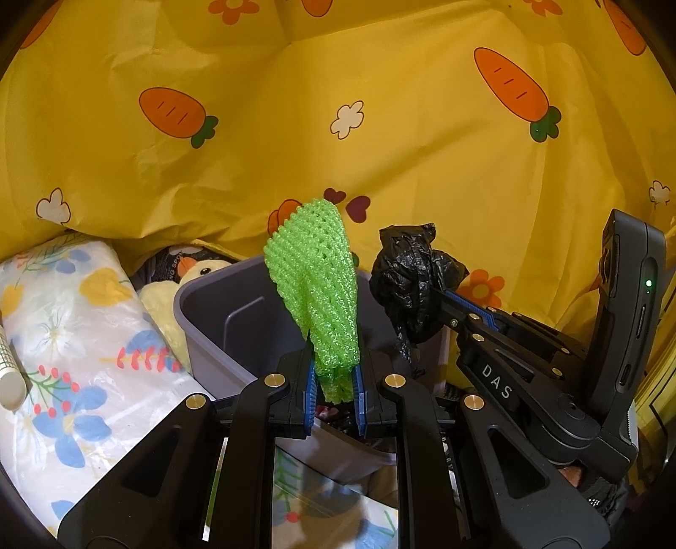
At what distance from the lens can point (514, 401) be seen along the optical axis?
0.242 feet

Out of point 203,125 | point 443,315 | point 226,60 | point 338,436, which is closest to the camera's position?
point 338,436

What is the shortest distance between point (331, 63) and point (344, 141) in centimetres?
15.6

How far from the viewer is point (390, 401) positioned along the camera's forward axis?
7.0 centimetres

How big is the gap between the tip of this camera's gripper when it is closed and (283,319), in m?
0.276

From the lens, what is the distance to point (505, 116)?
259mm

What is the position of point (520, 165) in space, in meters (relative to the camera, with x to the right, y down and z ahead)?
(0.268, -0.150, 0.277)

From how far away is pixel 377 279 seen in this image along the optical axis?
7.24 inches

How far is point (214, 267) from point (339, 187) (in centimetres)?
23.7

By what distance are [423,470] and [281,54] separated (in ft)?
1.833

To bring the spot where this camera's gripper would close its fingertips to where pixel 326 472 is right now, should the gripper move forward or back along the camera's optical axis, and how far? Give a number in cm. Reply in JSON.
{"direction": "forward", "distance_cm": 3.4}

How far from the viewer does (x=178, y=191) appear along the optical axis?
16.10 inches

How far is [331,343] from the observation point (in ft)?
0.302

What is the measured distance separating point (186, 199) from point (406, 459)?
522 mm

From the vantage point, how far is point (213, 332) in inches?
9.96

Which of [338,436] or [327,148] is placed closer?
[338,436]

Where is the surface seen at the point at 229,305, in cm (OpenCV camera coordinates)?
(-11.5, 4.0, 26.4)

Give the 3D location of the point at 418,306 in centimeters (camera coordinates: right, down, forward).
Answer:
(5.5, 2.5, 16.2)

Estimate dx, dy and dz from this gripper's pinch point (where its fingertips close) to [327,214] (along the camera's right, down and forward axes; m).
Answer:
(-0.004, -0.066, 0.014)

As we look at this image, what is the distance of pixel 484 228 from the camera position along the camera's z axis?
34.0cm

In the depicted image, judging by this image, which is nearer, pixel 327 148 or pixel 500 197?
pixel 500 197

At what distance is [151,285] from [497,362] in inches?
17.64

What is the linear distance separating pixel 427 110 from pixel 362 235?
24.0 cm

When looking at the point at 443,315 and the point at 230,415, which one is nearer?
the point at 230,415

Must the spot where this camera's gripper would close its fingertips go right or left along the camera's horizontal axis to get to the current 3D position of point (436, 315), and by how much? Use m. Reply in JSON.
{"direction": "right", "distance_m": 0.069}

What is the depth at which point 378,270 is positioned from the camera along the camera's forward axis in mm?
181

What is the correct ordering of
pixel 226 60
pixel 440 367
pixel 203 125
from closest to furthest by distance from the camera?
1. pixel 440 367
2. pixel 226 60
3. pixel 203 125
